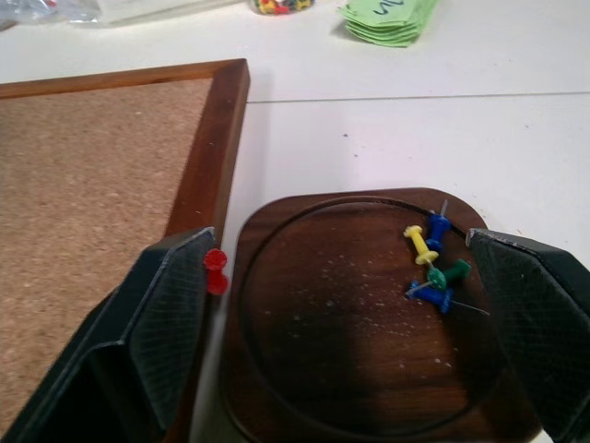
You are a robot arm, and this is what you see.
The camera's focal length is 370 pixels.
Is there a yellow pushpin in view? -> Yes, there is a yellow pushpin on the dark wooden piece.
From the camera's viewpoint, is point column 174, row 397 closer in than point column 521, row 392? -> yep
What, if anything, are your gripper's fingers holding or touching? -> A red pushpin seems to be touching the left finger, but it isn't gripped between the two fingers.
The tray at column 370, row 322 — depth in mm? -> 120 millimetres
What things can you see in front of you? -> I can see a cork board with a wooden frame, a dark wooden tray or coaster, several colourful pushpins, a stack of green paper notes and some clear plastic on a white table.
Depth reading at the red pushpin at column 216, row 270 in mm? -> 101 millimetres
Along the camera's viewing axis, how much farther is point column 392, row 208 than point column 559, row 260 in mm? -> 83 millimetres
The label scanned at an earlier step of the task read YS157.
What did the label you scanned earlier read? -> The label I scanned earlier read YS157.
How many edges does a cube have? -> Twelve edges
